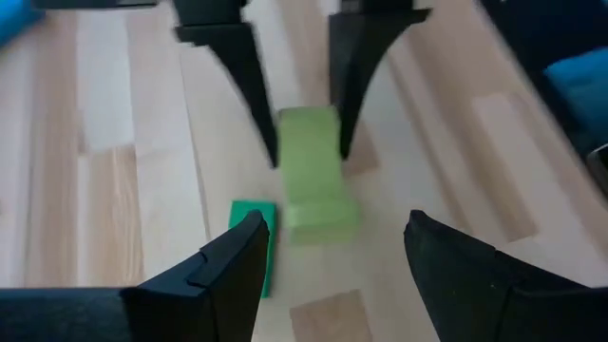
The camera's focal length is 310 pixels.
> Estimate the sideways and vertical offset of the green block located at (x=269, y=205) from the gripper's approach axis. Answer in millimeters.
Left 36 mm, down 36 mm.
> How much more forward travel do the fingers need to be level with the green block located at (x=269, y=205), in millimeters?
93 mm.
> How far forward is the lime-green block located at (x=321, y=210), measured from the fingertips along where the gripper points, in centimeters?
3.8 cm.
